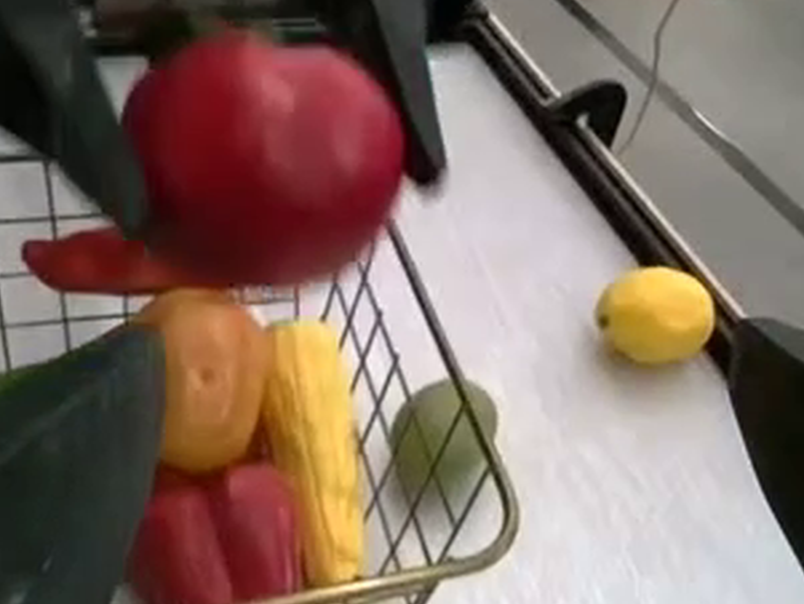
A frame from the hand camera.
The real width of the lone lemon is roughly 6.4 cm.
The lone lemon lies at roughly 46.8 cm from the camera.
